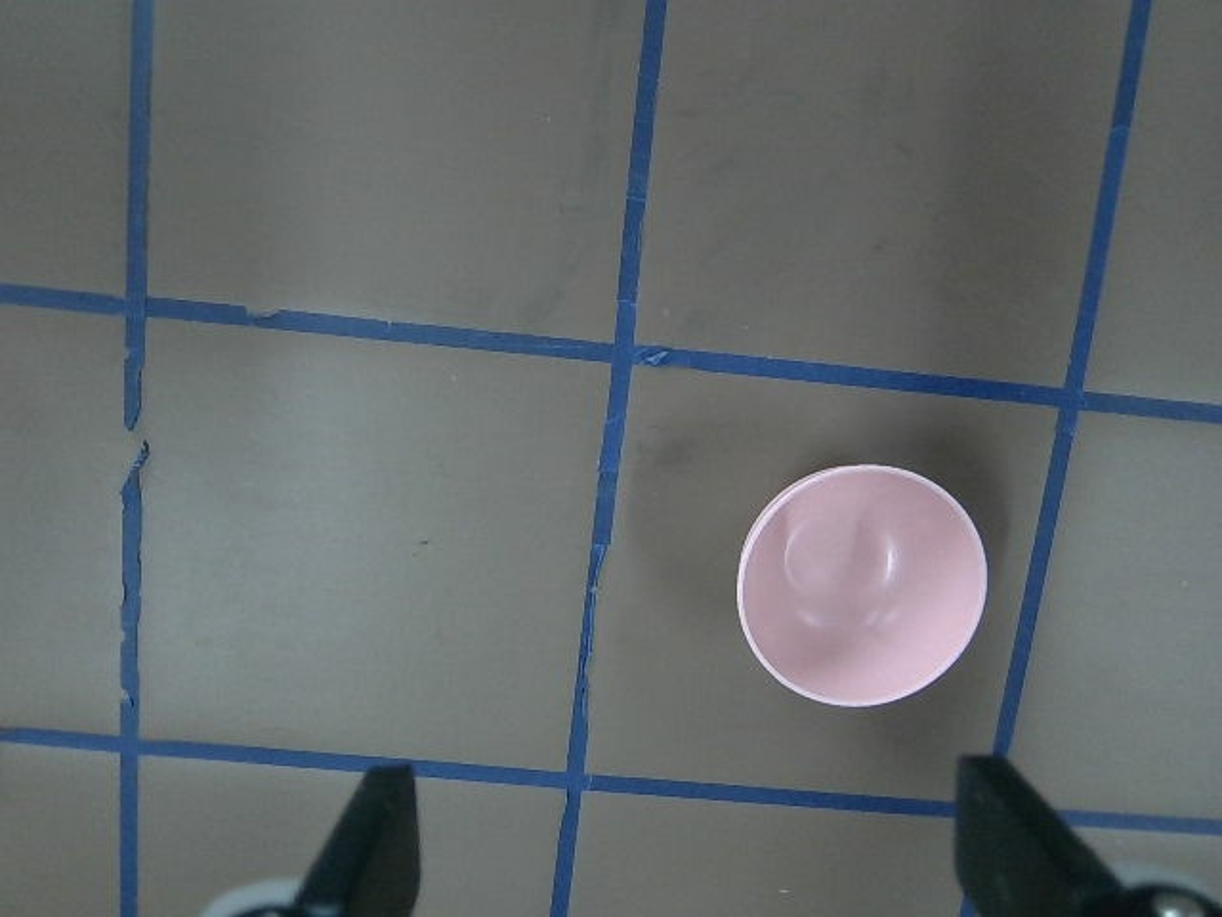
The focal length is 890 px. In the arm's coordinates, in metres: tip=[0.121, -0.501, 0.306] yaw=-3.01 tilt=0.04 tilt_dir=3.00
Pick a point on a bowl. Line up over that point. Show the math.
Bowl: at (863, 572)
Spot straight below the gripper: (620, 505)
Error right in the image: about 0.130 m
Error up in the image: about -0.040 m
Image right, in the arm's axes = (cos(yaw), sin(yaw)) = (cos(-3.01), sin(-3.01)) = (-0.991, -0.131)
Image up, in the arm's axes = (-sin(yaw), cos(yaw)) = (0.131, -0.991)
Move = error right * image right + error up * image up = 0.130 * (-0.991, -0.131) + (-0.040) * (0.131, -0.991) = (-0.134, 0.023) m
Target = tip + move = (0.121, -0.501) + (-0.134, 0.023) = (-0.013, -0.478) m
Length of the move = sqrt((-0.134)^2 + 0.023^2) = 0.136 m
Lined up before the move (within 0.02 m)? 0.136 >= 0.02, so no
